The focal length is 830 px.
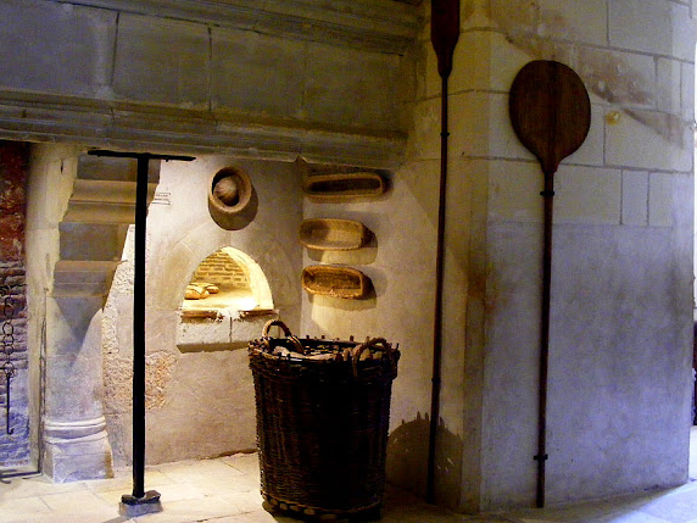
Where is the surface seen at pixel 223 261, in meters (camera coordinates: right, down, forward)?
(-0.97, 0.00, 6.42)

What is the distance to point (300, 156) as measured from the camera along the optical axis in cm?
427

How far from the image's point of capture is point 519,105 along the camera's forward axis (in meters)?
4.15

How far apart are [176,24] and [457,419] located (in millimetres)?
2326

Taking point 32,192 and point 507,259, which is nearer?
point 507,259

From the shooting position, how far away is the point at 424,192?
14.4 feet

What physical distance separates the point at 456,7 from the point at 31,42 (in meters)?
2.04

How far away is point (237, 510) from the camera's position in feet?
13.5

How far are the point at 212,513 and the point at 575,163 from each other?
2.53 m

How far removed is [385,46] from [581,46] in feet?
3.35

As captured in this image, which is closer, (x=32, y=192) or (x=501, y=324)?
(x=501, y=324)

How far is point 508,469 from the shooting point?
13.7ft

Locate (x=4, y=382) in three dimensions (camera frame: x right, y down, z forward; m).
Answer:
(-2.11, 0.74, 5.10)

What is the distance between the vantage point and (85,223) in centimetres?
432

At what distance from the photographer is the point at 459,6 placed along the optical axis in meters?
4.18

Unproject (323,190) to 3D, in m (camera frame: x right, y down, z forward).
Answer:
(-0.16, -0.45, 5.24)

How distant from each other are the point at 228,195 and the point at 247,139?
1207 mm

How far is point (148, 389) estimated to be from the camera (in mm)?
5068

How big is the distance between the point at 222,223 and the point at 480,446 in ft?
7.12

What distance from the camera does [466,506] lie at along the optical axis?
4.12 meters
